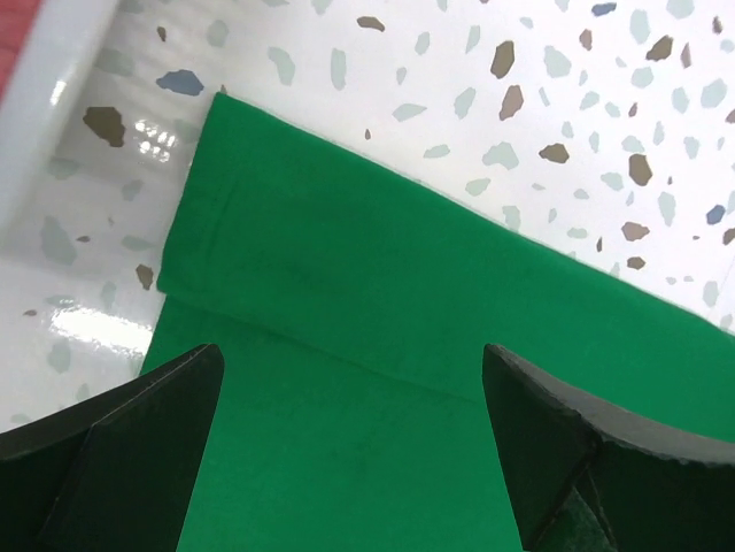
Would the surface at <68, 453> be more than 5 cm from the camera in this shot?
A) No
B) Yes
B)
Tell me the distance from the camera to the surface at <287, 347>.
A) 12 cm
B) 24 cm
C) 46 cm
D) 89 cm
B)
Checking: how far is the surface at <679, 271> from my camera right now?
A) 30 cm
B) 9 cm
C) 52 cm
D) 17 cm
A)
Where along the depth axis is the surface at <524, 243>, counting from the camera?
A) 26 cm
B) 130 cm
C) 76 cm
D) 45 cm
A)
